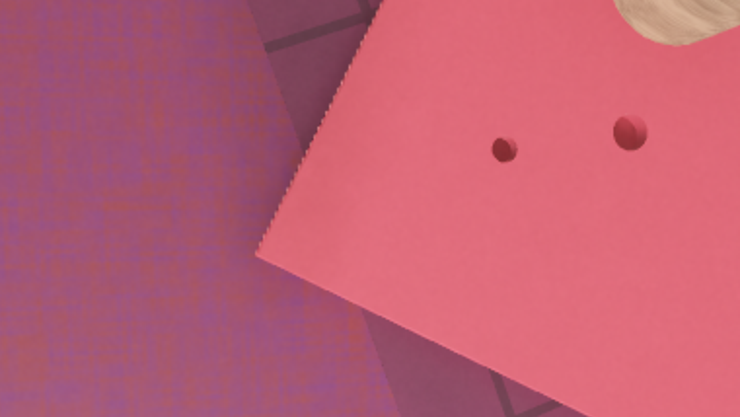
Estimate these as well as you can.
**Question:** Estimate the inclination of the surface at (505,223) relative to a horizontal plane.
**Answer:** 0°

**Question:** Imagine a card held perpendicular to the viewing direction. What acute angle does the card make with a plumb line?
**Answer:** 82°

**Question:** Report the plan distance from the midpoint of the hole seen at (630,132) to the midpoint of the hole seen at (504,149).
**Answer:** 3 centimeters

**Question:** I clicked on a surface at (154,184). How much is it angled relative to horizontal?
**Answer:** 0°

